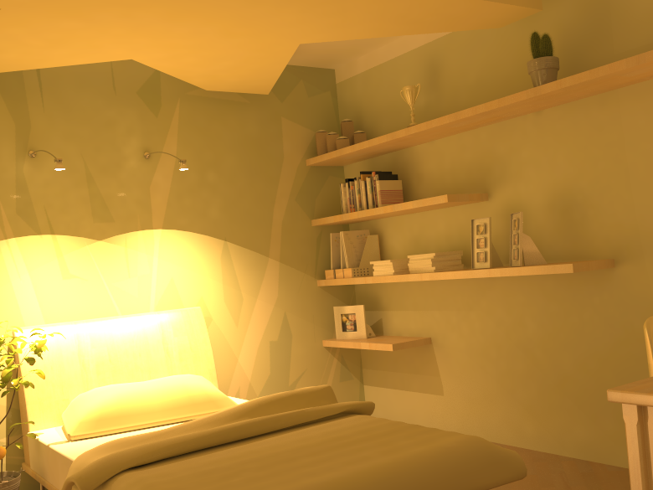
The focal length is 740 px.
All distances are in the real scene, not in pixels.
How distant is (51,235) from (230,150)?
46.9 inches

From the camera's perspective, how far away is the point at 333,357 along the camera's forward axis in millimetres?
4951

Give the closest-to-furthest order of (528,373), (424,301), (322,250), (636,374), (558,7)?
1. (636,374)
2. (558,7)
3. (528,373)
4. (424,301)
5. (322,250)

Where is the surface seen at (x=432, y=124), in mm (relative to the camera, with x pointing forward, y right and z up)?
(3890, 556, 632)

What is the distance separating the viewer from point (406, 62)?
4498mm

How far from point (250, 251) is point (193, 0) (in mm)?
1961

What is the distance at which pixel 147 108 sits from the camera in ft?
14.4

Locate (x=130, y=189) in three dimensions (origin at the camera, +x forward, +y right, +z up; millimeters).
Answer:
(4289, -1111, 312)

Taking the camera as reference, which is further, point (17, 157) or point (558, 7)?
point (17, 157)

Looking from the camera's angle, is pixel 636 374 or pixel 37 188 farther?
pixel 37 188

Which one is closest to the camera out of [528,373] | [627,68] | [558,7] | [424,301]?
[627,68]

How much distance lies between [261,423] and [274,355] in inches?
71.9

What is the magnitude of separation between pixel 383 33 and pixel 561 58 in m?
0.86

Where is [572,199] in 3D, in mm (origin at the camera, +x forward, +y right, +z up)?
(3529, 1184, 218)

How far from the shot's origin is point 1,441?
12.6ft

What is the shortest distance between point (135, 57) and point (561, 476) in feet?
9.29

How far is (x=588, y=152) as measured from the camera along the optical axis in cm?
343

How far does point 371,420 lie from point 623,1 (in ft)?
6.98

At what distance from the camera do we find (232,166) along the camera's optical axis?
15.3 feet

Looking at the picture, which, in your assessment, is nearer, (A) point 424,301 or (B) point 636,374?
(B) point 636,374

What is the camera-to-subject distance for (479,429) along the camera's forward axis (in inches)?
163

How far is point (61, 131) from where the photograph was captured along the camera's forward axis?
4112mm

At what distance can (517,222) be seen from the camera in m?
3.56
